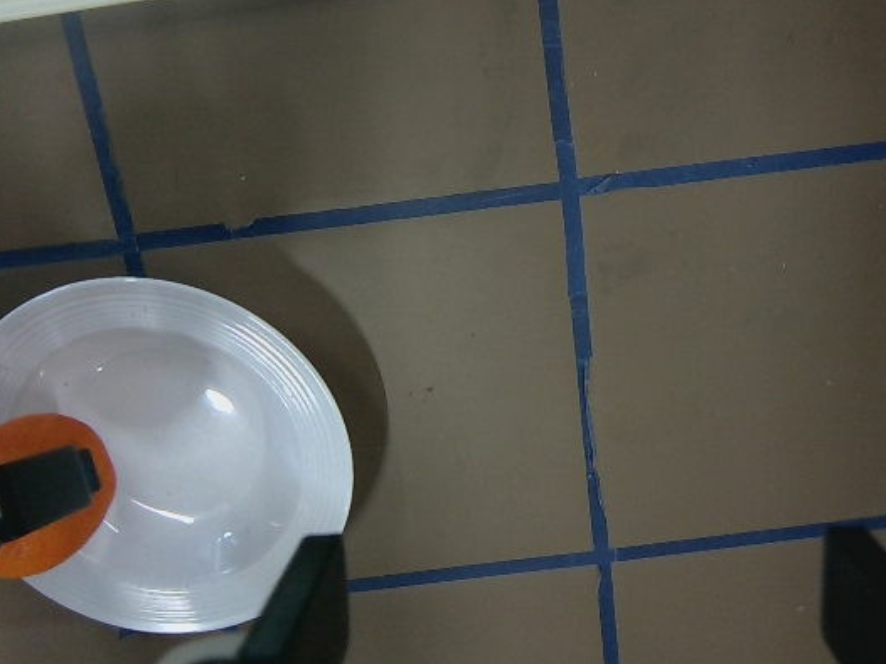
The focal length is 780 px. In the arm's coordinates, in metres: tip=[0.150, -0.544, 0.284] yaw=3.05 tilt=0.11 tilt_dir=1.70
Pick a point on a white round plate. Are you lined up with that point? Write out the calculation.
White round plate: pixel (219, 425)
Where the gripper would land: (529, 254)
Offset right in the image: about -0.183 m
Offset up in the image: about -0.097 m
Image right, in the arm's axes = (cos(yaw), sin(yaw)) = (cos(3.05), sin(3.05)) = (-0.996, 0.091)
Image up, in the arm's axes = (-sin(yaw), cos(yaw)) = (-0.091, -0.996)
Move = offset right * image right + offset up * image up = -0.183 * (-0.996, 0.091) + (-0.097) * (-0.091, -0.996) = (0.191, 0.080) m
Goal = tip + move = (0.150, -0.544) + (0.191, 0.080) = (0.341, -0.464) m
Distance to move = sqrt(0.191^2 + 0.080^2) = 0.207 m
Lined up (within 0.02 m)? 0.207 >= 0.02, so no
